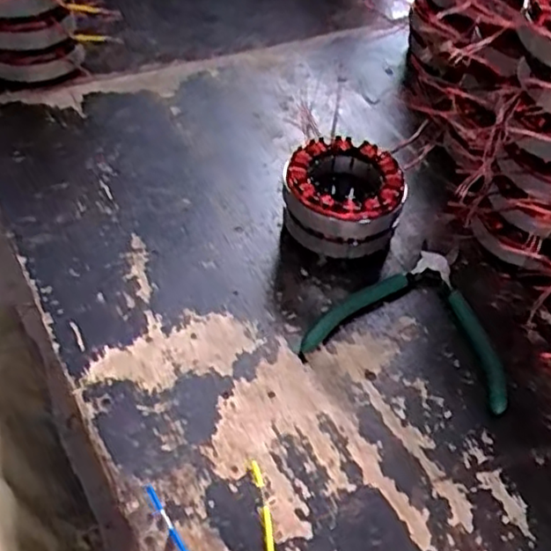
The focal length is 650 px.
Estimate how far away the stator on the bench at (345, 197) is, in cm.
49.2
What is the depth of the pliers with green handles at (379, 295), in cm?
46.5
